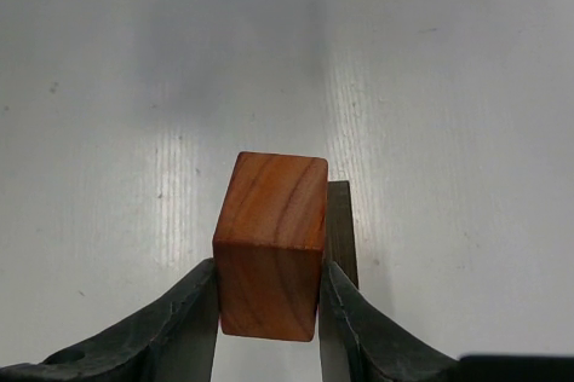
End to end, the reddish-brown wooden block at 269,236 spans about six centimetres.
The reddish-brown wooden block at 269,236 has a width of three centimetres.
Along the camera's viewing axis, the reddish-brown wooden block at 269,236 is thirteen centimetres out.
